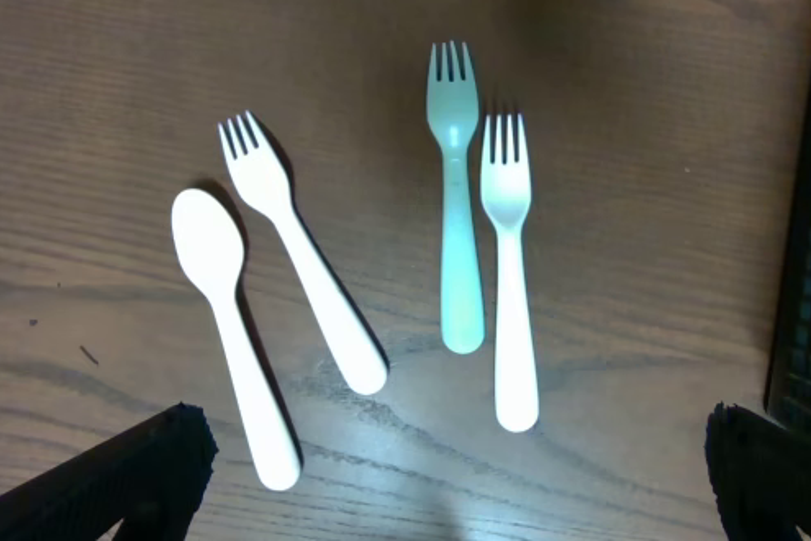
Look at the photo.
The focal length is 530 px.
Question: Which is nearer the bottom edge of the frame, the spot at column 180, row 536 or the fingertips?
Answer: The spot at column 180, row 536

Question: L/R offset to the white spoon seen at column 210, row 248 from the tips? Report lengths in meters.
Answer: 0.124 m left

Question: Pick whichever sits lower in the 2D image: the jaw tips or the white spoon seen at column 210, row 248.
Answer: The jaw tips

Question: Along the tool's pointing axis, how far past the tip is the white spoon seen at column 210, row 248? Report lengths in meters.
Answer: 0.172 m

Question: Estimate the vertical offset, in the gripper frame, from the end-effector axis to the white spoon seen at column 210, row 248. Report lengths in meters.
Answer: 0.048 m down

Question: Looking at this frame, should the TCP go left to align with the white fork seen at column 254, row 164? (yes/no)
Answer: Yes

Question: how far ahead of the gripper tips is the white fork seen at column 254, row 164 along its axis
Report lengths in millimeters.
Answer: 189 mm

